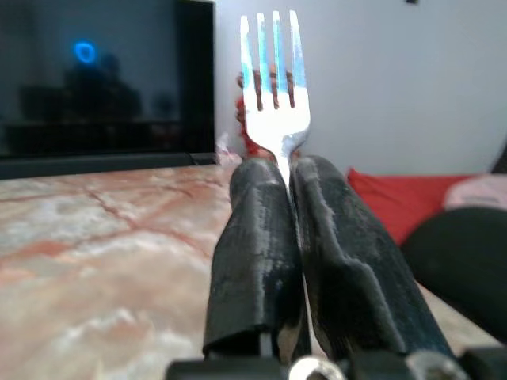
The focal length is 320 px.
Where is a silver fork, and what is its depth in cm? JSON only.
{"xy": [279, 130], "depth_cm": 10.8}
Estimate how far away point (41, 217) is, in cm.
50.8
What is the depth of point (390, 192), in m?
0.887
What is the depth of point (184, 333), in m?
0.282
